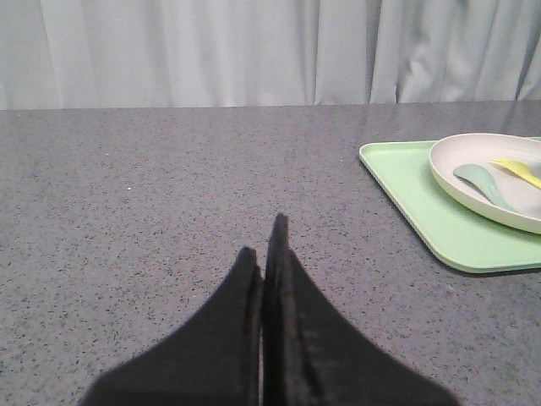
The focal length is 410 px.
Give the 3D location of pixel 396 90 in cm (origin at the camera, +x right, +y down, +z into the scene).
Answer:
(24.7, -18.3, 81.7)

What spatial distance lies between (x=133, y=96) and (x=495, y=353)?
2.118 ft

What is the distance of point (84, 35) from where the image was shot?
66.3 centimetres

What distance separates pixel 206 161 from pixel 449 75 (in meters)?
0.53

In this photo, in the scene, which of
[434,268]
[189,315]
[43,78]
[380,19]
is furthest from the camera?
[380,19]

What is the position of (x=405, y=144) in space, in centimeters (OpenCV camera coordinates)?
(19.8, -5.9, 61.3)

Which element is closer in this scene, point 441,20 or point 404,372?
point 404,372

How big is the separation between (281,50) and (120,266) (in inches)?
19.53

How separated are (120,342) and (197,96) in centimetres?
51.8

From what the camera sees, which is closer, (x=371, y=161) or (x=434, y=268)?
(x=434, y=268)

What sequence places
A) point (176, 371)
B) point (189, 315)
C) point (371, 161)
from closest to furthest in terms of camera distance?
point (176, 371)
point (189, 315)
point (371, 161)

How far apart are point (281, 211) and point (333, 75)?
39.1 centimetres

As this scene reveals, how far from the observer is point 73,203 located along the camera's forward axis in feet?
1.54

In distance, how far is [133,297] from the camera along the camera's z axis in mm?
348

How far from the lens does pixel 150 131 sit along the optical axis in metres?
0.65

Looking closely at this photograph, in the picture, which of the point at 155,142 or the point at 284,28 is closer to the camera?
the point at 155,142

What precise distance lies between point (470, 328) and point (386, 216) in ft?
0.52

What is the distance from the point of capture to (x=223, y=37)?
705mm

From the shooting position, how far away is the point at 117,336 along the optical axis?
0.31m

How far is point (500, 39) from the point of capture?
0.79m

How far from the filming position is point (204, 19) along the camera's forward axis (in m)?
0.69

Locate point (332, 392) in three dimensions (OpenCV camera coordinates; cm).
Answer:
(0.8, 2.8, 5.7)

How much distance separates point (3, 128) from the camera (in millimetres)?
638
